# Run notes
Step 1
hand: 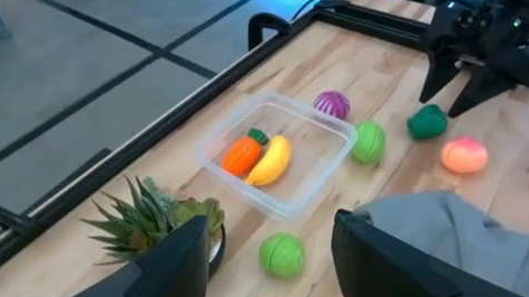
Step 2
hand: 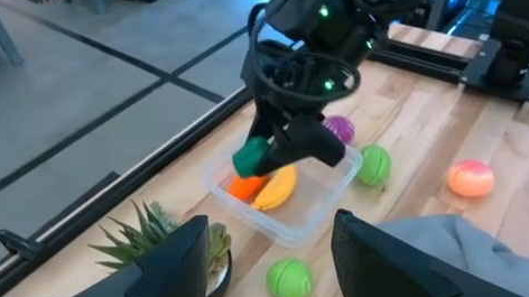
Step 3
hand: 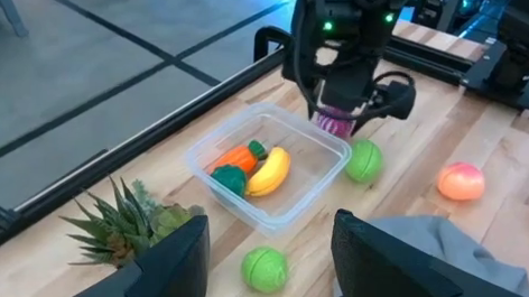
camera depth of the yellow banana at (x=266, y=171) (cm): 49.6
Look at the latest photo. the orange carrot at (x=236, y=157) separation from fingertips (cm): 40.0
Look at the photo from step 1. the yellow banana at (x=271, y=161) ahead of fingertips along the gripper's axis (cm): 37.7
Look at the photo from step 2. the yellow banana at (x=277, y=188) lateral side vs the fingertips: right
